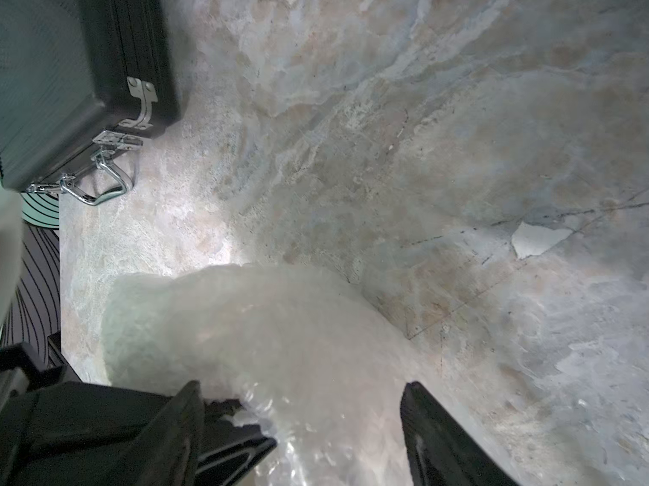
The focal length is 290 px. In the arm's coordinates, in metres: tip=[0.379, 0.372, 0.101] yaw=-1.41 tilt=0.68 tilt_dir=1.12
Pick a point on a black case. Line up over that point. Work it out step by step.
Black case: at (67, 38)
Where the gripper would land: (385, 314)
Error right in the picture ≈ -0.241 m
Error up in the picture ≈ 0.184 m
Picture right, in the arm's axes = (cos(yaw), sin(yaw)) = (cos(-1.41), sin(-1.41)) = (0.160, -0.987)
Picture up, in the arm's axes = (-sin(yaw), cos(yaw)) = (0.987, 0.160)
Move = error right * picture right + error up * picture up = -0.241 * (0.160, -0.987) + 0.184 * (0.987, 0.160) = (0.143, 0.267) m
New position = tip + move = (0.379, 0.372) + (0.143, 0.267) = (0.522, 0.639) m
Distance to move = sqrt(0.143^2 + 0.267^2) = 0.303 m
Lined up before the move (within 0.02 m)? 0.303 >= 0.02, so no
